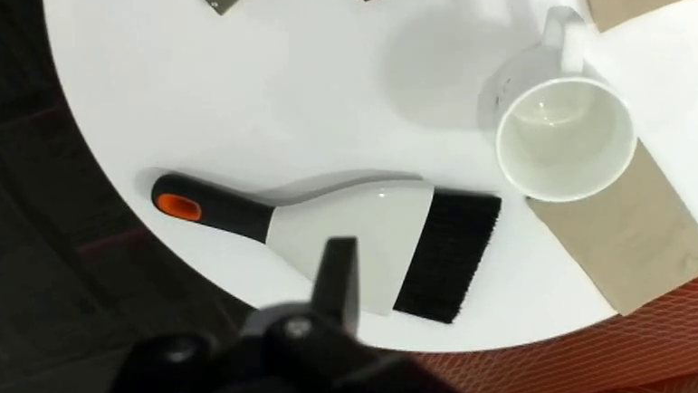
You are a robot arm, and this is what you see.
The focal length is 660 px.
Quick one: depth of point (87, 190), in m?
Close to 1.452 metres.

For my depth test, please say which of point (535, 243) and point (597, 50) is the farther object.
The more distant is point (535, 243).

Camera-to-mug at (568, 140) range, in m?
It's about 0.504 metres away.

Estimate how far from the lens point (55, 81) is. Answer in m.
The camera is 1.311 metres from point (55, 81).

